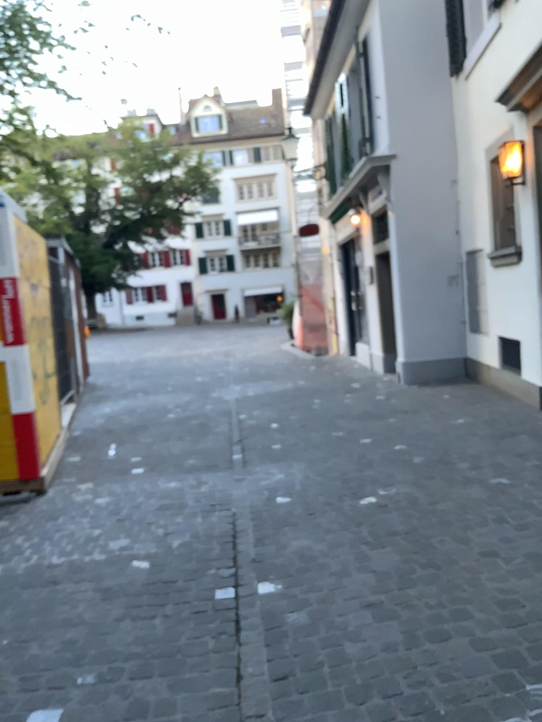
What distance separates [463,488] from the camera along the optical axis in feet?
12.1

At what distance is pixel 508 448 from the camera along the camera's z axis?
433 cm

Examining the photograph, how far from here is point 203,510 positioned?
391cm

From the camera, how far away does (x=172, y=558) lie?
3.20 m

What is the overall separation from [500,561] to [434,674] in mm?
853

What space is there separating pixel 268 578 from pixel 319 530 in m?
0.57

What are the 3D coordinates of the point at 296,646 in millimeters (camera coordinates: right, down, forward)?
(100, 1104, 2297)

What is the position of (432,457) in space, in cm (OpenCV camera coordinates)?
(116, 74, 435)

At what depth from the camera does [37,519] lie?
13.0ft

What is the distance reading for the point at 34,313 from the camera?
15.8 ft

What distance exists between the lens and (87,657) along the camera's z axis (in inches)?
92.1

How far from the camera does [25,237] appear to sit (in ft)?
15.5

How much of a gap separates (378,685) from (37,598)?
1.70 meters

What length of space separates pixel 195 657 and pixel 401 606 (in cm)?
83

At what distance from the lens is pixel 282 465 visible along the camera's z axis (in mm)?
4816

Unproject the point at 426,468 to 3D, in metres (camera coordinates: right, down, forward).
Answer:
(1.06, 0.78, 4.13)

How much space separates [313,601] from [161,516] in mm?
1532
